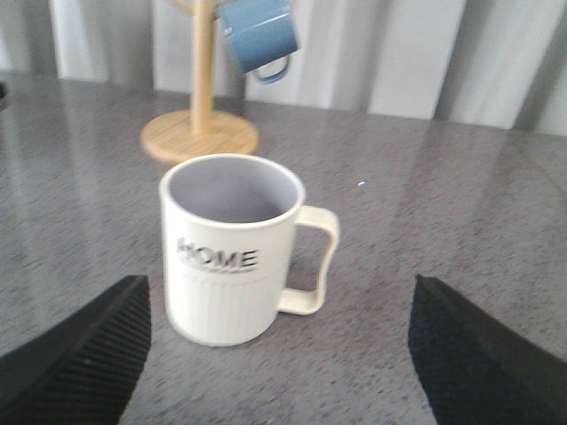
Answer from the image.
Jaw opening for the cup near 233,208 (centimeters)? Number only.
10.4

